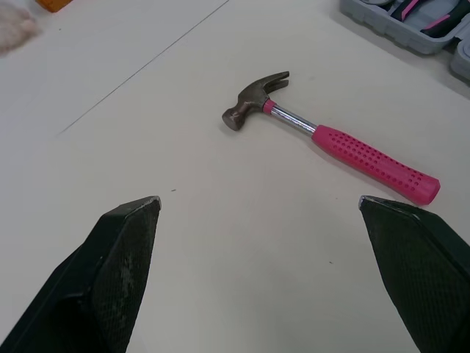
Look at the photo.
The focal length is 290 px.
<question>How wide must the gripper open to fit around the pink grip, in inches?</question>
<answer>about 0.8 inches</answer>
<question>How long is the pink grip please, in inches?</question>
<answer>about 3.9 inches</answer>
